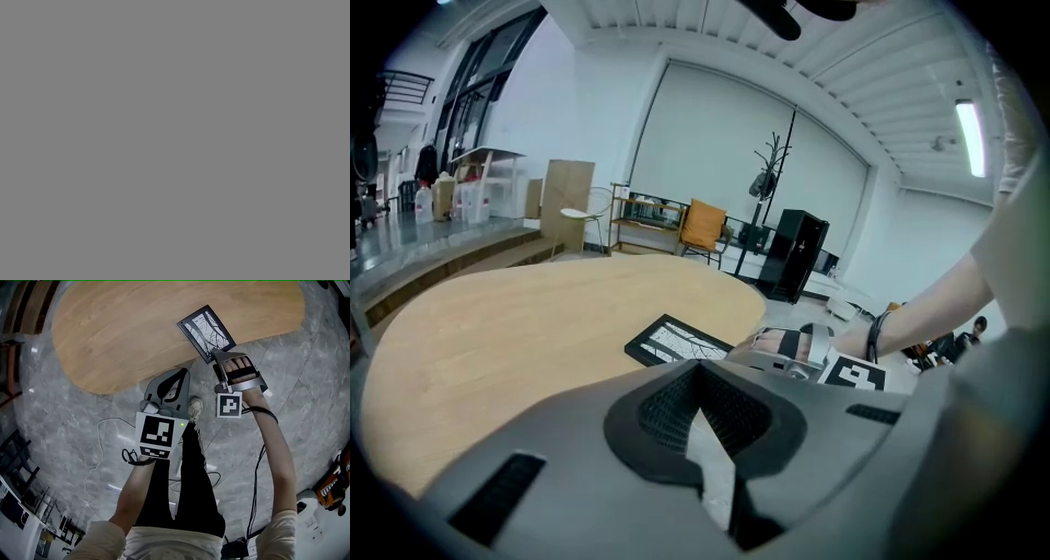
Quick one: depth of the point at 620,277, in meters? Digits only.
0.43
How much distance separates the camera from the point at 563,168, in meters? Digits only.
1.30
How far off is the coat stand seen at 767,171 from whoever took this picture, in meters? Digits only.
1.45
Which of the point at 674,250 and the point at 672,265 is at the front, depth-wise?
point at 672,265
